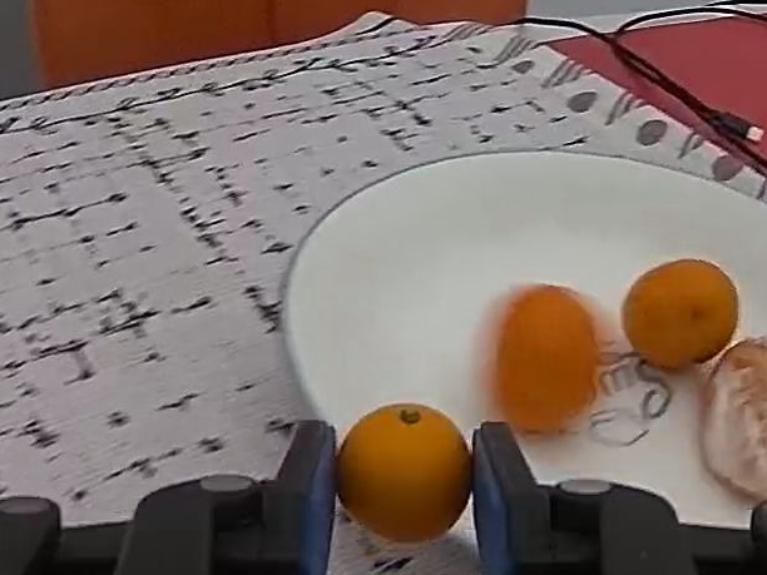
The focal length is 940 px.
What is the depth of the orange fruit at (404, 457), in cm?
14.9
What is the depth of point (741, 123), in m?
0.490
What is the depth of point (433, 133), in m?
0.440
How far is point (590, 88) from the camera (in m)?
0.488
